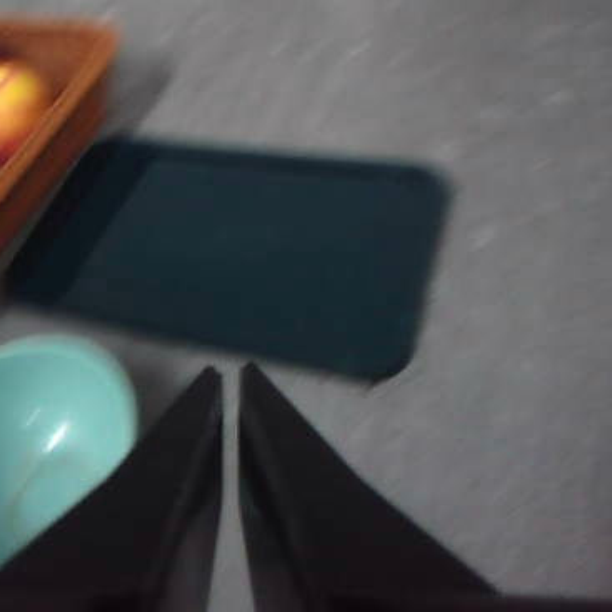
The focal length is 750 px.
Q1. is the robot hand on the right or left of the bowl at 25,429 in this shot?
A1. right

Q2. From the fruit at 0,102 to the bowl at 25,429: what is the 3D move in camera-relative left/right, up/down and forward/back?
A2. 4.8 cm to the right / 19.3 cm down / 11.4 cm back

